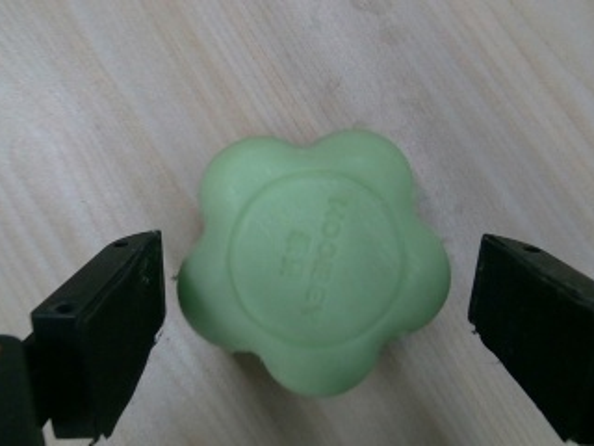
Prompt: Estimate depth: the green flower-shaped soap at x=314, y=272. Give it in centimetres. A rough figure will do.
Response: 9

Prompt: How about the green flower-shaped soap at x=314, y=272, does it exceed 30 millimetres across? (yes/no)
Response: Yes

